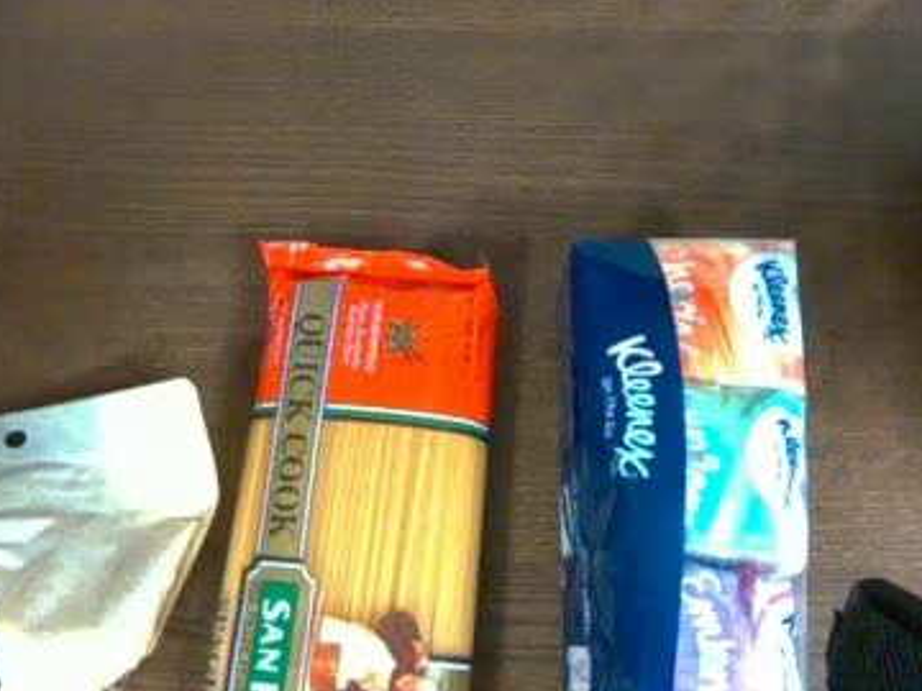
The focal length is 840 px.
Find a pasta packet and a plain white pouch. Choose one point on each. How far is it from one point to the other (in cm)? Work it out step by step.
Pasta packet: pixel (349, 577), depth ≈ 26.5 cm
Plain white pouch: pixel (42, 505), depth ≈ 28.9 cm
Offset in the image plane ≈ 11.1 cm
Depth offset = 28.9 − 26.5 = 2.4 cm
Distance = √(offset in the image plane² + depth offset²) = √(11.1² + 2.4²) = 11.4 cm
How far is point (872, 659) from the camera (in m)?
0.089
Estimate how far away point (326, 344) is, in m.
0.294
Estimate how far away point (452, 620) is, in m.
0.265
